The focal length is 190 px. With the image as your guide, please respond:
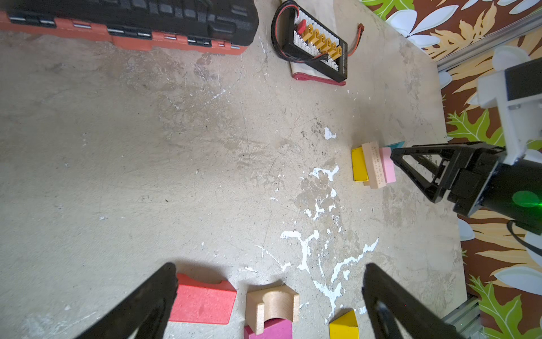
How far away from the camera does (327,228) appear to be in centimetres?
31.2

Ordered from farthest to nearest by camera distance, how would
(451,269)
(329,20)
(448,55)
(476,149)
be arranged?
(448,55) > (451,269) > (329,20) > (476,149)

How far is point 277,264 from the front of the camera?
26.0 cm

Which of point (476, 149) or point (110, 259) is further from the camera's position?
point (476, 149)

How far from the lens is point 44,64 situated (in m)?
0.169

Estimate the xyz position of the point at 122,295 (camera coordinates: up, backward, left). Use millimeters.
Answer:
(-112, -177, 137)

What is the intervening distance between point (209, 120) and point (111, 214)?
5.27 inches

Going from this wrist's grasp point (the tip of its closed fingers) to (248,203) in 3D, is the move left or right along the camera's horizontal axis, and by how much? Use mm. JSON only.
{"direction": "left", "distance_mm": 28}

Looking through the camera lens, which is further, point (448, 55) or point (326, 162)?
point (448, 55)

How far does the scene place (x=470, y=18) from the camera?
0.534 m

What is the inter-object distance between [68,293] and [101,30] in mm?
214

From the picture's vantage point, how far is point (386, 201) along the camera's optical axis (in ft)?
1.325

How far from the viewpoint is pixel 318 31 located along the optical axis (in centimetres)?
30.1

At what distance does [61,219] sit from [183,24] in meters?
0.199

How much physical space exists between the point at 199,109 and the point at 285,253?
213mm

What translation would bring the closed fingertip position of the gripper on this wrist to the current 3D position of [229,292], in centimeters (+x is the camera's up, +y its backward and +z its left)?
(-7.0, -10.3, 4.1)

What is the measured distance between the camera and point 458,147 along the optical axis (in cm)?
20.7

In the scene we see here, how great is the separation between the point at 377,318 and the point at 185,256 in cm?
18.7

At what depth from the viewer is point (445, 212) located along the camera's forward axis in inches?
21.44

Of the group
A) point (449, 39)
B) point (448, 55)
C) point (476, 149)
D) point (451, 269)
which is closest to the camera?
point (476, 149)

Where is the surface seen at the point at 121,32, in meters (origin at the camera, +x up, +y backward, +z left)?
(0.116, -0.175, 0.136)

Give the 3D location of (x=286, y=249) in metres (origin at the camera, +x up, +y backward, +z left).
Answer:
(-0.109, -0.271, -0.024)

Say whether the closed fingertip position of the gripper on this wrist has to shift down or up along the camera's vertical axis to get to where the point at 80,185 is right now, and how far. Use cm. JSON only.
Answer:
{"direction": "up", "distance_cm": 3.6}

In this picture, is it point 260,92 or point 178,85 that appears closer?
point 178,85

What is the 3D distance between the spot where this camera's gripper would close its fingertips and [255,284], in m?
0.174

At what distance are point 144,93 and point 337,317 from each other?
0.395 meters

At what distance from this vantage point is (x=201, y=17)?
0.623ft
